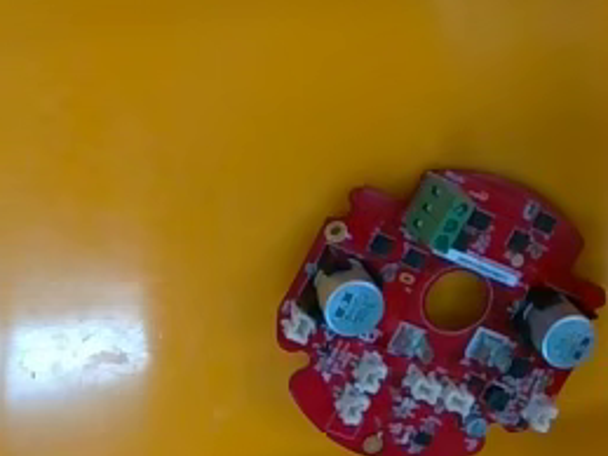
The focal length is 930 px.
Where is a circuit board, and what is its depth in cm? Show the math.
Location: (372, 363)
Endpoints: (368, 454), (512, 182)
Size in the image = sqrt((512 - 368)^2 + (454 - 182)^2) = 308 px
Real size: about 8.9 cm
Distance = focal length * real size / size in the image = 930 * 8.9 / 308 = 26.9 cm
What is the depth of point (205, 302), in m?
0.26
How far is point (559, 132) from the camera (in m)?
0.25
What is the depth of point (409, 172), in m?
0.25
